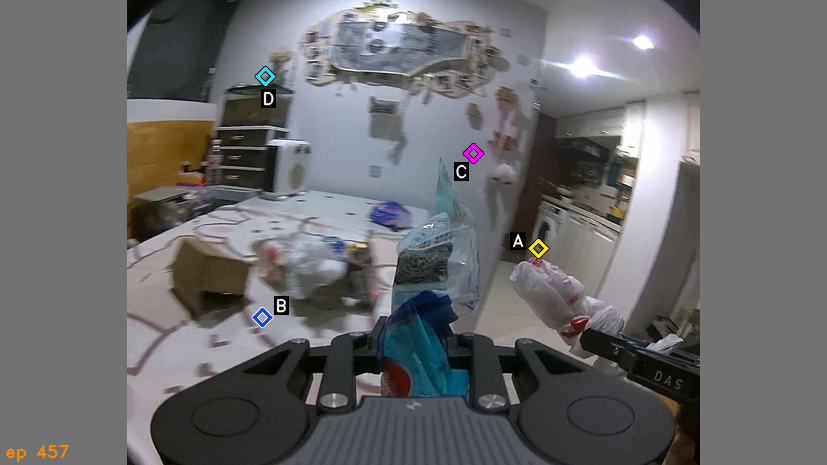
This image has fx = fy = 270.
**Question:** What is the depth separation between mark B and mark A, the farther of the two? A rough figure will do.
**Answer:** 259 centimetres.

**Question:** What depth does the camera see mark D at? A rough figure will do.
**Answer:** 98 centimetres.

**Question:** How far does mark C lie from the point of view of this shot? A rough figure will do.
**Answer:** 113 centimetres.

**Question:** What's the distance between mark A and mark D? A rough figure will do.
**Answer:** 307 centimetres.

